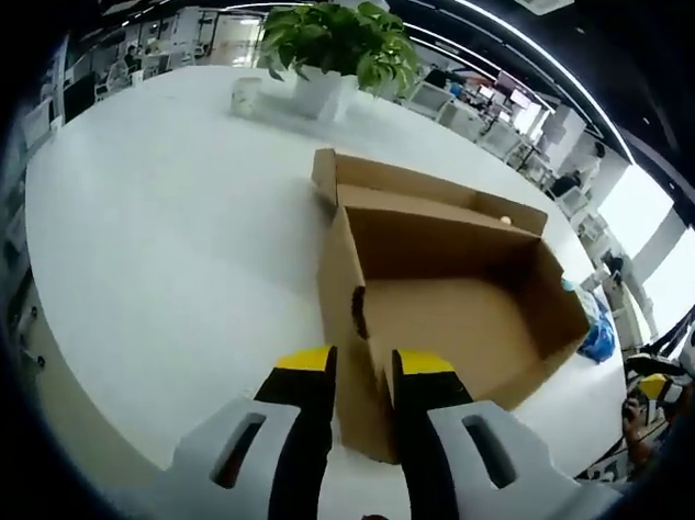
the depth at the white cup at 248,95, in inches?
14.4 inches
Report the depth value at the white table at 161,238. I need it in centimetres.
18.7 centimetres
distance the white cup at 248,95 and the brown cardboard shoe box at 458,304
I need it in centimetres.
52.9 centimetres
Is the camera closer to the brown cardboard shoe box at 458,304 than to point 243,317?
nope
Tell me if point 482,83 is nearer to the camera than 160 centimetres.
nope
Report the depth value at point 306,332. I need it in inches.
7.1 inches
